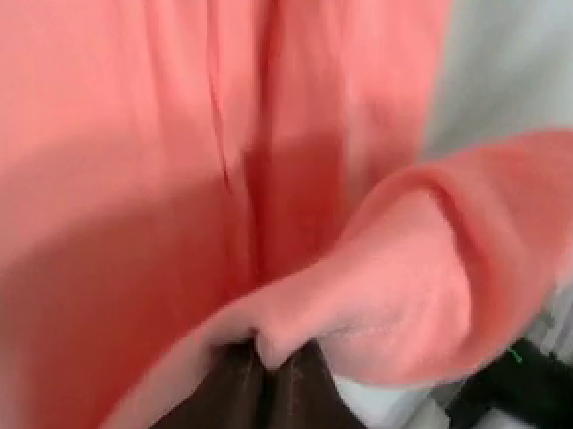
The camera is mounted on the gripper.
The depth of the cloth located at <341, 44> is 24 cm.
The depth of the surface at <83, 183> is 18 cm.
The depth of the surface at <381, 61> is 27 cm.
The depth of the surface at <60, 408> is 20 cm.
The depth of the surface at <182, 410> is 10 cm.
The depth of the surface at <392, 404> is 46 cm.
